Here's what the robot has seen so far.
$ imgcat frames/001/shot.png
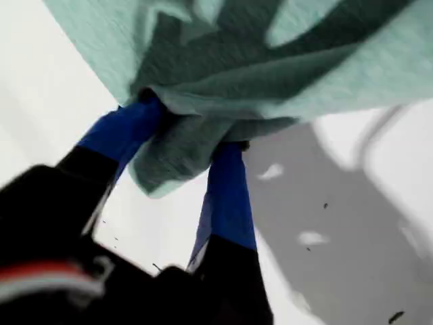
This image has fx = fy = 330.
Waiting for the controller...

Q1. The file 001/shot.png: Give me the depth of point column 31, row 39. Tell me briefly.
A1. 18.3cm.

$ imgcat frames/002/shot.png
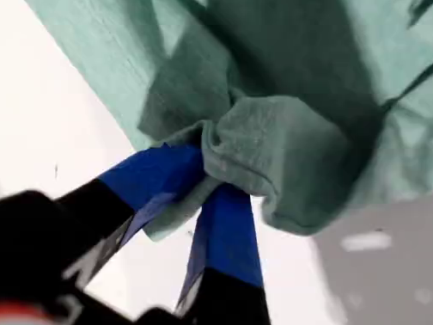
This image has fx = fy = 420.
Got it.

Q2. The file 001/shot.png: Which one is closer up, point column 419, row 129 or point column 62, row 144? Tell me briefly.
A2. Point column 419, row 129 is closer.

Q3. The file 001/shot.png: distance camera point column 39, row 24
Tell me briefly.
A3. I'd say 17.7cm.

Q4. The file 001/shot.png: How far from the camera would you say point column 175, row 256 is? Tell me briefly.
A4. 21.5cm from the camera.

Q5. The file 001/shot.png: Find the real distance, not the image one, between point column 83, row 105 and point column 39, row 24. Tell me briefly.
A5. Best guess: 4.6cm.

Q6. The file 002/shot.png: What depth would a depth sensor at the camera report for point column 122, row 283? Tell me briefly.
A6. It's about 29.4cm away.

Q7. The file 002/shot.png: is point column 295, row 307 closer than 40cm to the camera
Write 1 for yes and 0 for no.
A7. 1

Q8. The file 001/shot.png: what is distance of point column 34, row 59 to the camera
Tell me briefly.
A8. Maybe 18.9cm.

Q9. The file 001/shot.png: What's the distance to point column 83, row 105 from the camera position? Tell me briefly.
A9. I'd estimate 19.3cm.

